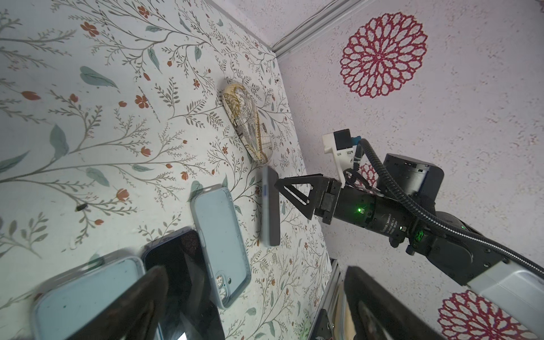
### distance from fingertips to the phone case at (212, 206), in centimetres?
19.5

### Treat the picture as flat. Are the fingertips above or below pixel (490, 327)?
above

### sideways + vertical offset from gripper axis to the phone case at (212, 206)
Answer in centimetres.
left 6.7, down 8.3

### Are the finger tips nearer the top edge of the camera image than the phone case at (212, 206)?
no

